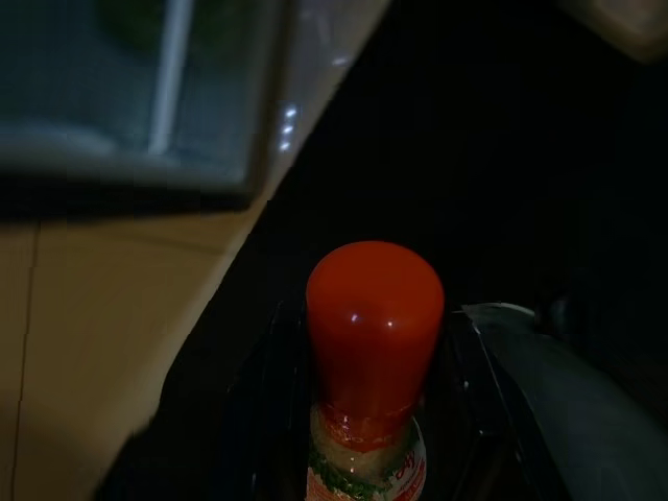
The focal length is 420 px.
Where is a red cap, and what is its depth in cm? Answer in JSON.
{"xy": [374, 294], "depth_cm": 7.3}
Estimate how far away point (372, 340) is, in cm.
7.0
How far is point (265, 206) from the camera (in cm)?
58.7
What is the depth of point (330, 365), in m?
0.08
